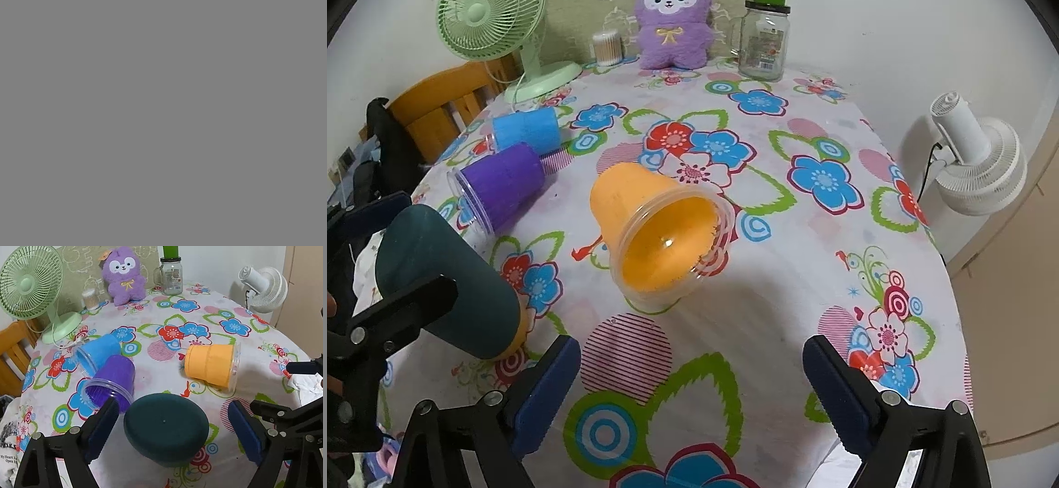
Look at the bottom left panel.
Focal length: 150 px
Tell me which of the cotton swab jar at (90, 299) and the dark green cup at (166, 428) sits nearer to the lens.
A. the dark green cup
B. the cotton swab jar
A
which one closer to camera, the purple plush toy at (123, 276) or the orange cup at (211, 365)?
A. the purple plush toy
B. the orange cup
B
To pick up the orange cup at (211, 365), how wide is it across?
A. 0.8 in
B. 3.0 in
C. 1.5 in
B
